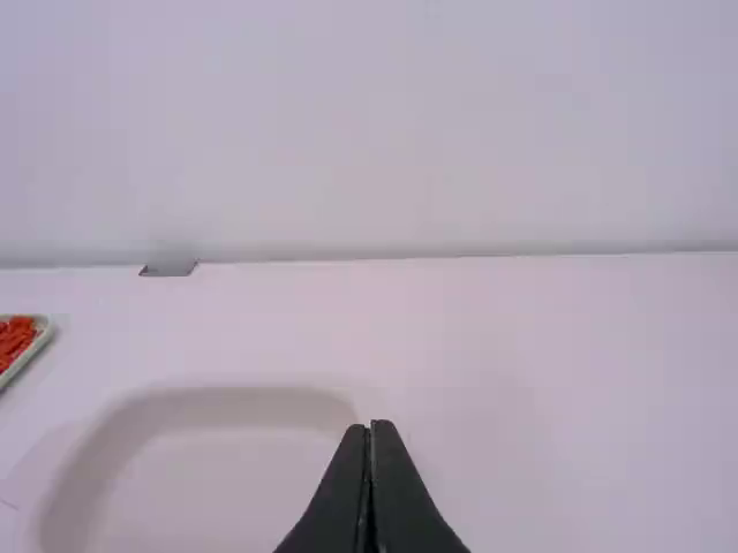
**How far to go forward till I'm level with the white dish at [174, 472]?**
15.0cm ahead.

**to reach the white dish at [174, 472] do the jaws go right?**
no

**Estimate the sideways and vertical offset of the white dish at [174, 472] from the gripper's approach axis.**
You'd move 13.7cm to the left and 18.1cm down.

